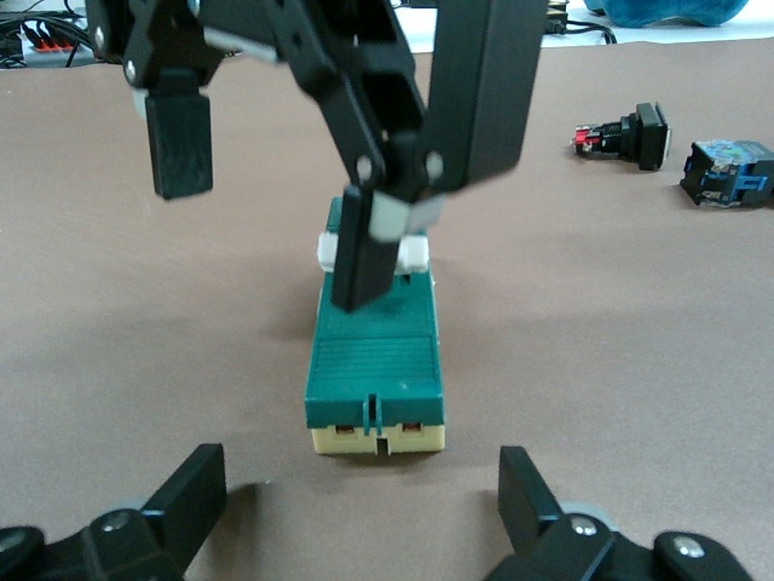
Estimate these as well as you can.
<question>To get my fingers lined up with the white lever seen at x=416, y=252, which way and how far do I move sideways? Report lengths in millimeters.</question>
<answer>Right by 20 mm.</answer>
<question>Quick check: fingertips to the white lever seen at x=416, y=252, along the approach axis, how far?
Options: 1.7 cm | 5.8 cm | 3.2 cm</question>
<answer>1.7 cm</answer>
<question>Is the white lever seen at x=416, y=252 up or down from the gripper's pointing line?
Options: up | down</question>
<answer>up</answer>
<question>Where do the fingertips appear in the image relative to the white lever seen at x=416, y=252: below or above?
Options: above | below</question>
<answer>below</answer>
